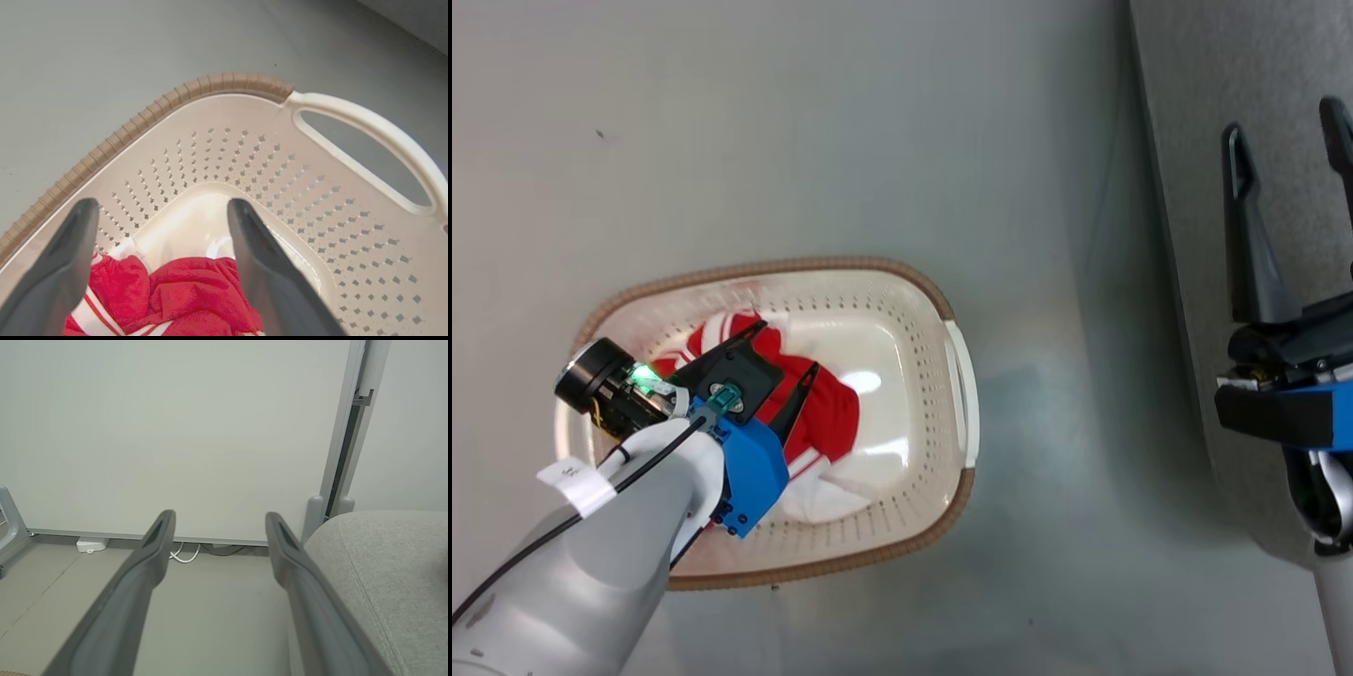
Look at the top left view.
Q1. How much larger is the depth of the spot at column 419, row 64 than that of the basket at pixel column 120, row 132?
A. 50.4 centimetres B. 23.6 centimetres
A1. B

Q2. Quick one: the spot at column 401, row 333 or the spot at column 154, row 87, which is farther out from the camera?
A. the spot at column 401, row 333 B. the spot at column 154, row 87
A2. B

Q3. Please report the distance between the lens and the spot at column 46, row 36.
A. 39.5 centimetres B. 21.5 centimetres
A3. A

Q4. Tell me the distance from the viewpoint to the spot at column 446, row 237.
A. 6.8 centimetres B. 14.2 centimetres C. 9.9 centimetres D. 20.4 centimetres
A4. D

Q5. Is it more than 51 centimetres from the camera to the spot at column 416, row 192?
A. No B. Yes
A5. A

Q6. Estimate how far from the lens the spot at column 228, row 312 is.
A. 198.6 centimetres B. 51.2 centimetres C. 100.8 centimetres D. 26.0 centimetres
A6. D

